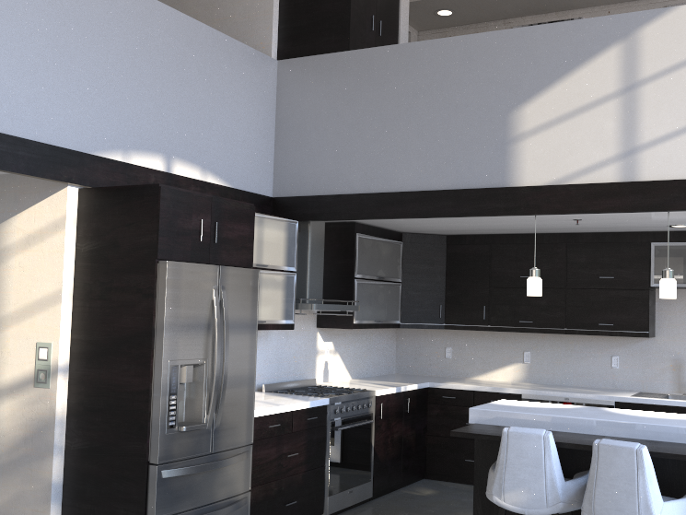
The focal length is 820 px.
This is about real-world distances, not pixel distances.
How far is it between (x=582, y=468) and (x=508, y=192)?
74.3 inches

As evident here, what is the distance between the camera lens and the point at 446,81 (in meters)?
5.80

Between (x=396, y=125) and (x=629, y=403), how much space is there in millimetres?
2978

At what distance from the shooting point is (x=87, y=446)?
4622 millimetres

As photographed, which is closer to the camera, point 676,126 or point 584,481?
point 584,481

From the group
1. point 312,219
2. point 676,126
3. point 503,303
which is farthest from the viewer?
point 503,303

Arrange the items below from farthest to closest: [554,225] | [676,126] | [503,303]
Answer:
1. [503,303]
2. [554,225]
3. [676,126]

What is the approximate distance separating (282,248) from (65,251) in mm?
1693

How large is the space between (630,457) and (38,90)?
11.9 feet

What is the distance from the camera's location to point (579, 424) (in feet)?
15.1

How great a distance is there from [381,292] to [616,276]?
6.79ft

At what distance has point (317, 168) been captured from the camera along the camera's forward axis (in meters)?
6.29

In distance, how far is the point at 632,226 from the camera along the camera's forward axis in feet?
21.6

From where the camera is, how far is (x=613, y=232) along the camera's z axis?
7.15 meters

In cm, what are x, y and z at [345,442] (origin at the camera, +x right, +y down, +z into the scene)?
(2, 139, 615)

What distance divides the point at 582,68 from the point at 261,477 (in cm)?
337

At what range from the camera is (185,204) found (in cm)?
466

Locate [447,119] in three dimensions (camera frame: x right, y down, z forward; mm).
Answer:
(746, -980, 5768)

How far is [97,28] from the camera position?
4913 millimetres

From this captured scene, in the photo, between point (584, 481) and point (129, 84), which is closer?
point (584, 481)

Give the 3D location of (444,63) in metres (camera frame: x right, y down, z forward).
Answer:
(0.73, -1.39, 5.82)

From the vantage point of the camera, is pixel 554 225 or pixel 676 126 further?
pixel 554 225

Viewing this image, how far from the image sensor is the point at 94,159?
15.9 feet
